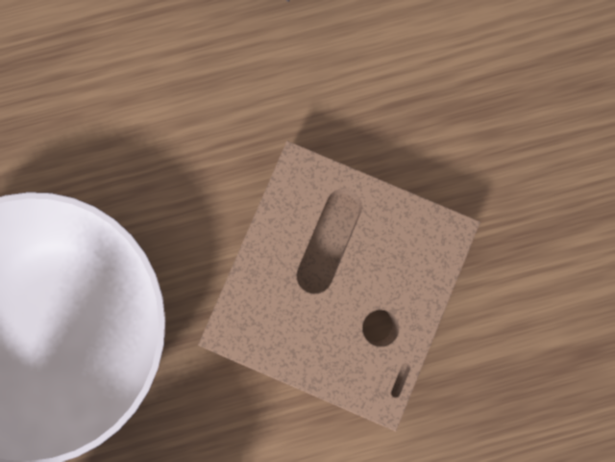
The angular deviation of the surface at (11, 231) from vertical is 42 deg.
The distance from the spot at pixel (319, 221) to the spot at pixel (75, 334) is 15 cm.
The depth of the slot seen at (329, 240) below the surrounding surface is 2 cm.
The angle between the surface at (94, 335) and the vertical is 90 deg.
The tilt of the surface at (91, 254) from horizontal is 30 deg.
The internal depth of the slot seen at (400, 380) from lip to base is 1 cm.
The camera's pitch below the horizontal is 86 deg.
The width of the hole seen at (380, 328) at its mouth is 2 cm.
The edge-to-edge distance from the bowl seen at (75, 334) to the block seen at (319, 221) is 2 cm.
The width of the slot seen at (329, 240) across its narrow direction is 2 cm.
